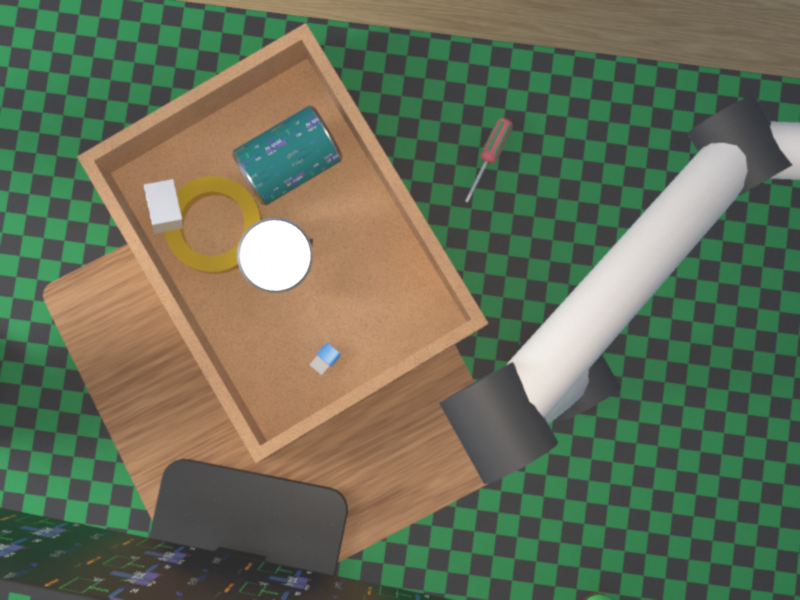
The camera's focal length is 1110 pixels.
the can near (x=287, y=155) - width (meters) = 0.07
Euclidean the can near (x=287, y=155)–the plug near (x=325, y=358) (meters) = 0.24
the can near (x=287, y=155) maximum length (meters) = 0.11
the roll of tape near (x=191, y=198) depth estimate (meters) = 1.30
